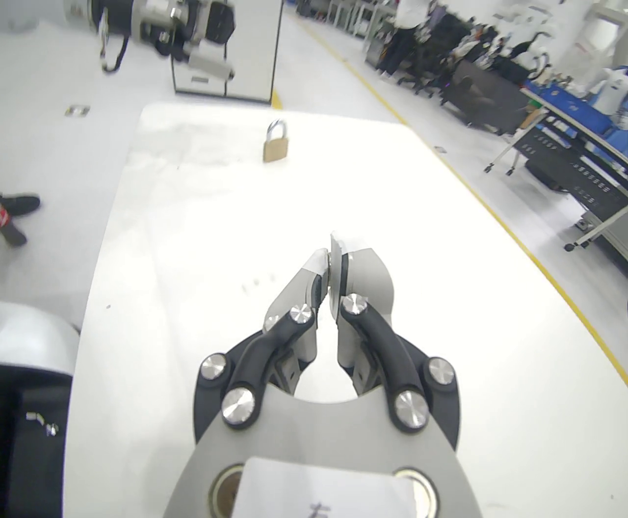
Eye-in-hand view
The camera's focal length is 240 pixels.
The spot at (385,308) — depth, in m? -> Roughly 0.101 m
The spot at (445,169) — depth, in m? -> Roughly 0.509 m
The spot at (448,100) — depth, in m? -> Roughly 3.201 m
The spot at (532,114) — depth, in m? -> Roughly 3.181 m
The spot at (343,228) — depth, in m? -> Roughly 0.324 m
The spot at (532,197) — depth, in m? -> Roughly 2.093 m
